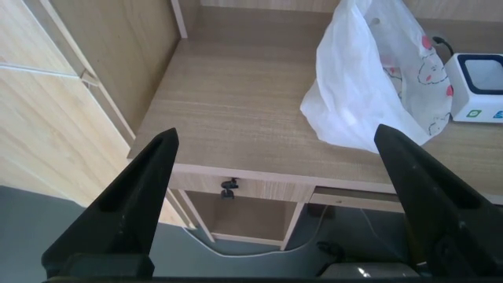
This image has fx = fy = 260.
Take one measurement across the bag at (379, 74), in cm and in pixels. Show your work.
Physical size ≈ 22.0 cm
Endpoints: (316, 62), (452, 89)
Size in pixels = √((452 - 316)² + (89 - 62)²) = 139 px
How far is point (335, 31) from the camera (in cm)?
42.5
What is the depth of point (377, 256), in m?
0.982
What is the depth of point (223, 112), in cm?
46.4
